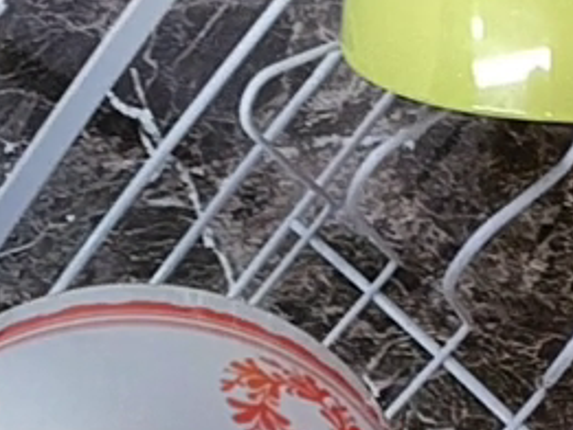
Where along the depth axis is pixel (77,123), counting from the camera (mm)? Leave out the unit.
194
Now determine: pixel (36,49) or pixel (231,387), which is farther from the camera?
pixel (36,49)
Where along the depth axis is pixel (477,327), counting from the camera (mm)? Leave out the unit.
234
